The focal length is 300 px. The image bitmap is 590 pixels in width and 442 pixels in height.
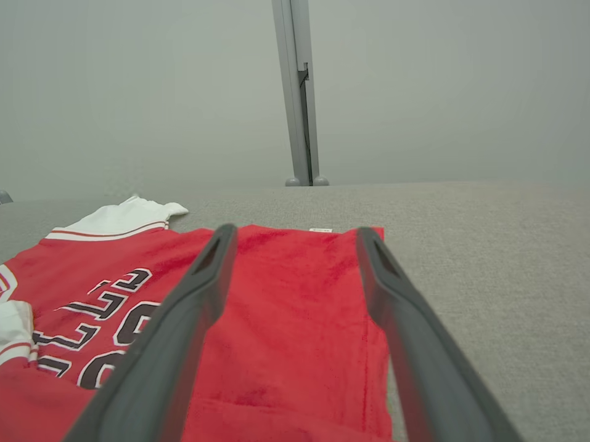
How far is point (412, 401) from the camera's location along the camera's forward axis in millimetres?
63

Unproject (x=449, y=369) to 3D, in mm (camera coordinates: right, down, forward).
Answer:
(32, 30, 61)

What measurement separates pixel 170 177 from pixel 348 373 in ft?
2.501

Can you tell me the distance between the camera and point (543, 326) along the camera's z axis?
0.707 feet

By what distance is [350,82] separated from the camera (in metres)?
0.616

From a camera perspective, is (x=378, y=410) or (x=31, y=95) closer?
(x=378, y=410)

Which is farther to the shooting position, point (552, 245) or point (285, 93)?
point (285, 93)

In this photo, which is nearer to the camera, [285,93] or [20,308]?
[20,308]

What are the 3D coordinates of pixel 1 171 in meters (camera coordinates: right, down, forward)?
(-0.919, -0.155, 0.917)

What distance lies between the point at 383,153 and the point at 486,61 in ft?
0.845

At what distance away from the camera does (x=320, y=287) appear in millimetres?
258

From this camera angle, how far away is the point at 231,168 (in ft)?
2.547

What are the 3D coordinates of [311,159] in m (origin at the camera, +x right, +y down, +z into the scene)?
(0.039, -0.153, 0.736)

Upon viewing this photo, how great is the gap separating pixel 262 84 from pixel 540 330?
62.8cm

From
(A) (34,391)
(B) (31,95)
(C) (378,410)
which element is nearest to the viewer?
(C) (378,410)

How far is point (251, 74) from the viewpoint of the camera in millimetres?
639

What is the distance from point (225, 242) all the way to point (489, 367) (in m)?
0.204

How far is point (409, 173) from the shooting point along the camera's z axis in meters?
0.704

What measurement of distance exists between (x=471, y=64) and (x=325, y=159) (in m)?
0.347

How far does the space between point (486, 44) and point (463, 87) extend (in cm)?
8.1

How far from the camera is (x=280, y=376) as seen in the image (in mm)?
197

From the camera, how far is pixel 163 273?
0.291m

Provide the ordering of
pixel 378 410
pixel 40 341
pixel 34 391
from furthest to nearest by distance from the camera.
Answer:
pixel 40 341, pixel 34 391, pixel 378 410
